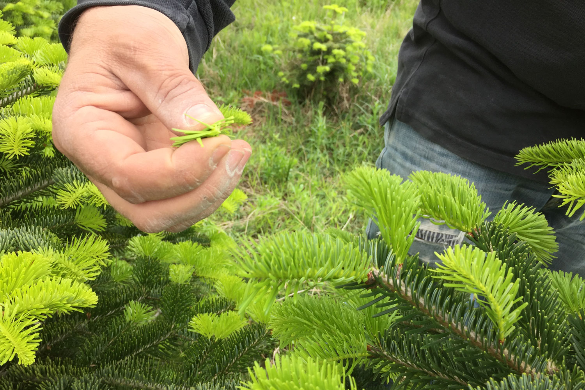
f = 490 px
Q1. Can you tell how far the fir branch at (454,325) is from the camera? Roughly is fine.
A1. The fir branch at (454,325) sits about 31 centimetres away.

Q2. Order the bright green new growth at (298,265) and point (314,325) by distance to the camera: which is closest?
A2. The bright green new growth at (298,265) is in front.

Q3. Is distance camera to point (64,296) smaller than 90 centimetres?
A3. Yes.

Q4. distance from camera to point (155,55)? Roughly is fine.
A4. 46 centimetres.

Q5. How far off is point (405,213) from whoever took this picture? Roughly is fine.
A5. Roughly 32 centimetres.

